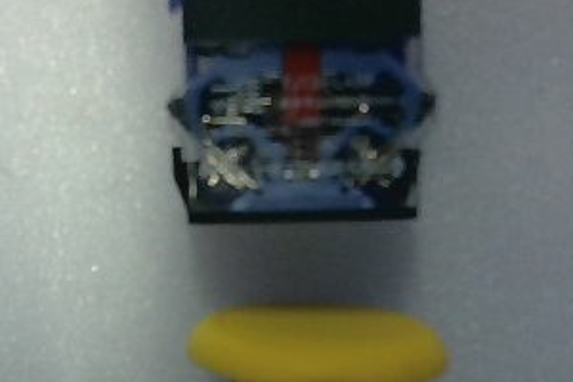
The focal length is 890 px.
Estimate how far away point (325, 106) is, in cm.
12.1
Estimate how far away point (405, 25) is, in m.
0.119
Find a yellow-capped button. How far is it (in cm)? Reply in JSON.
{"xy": [310, 350], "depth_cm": 13.0}
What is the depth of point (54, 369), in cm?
15.6
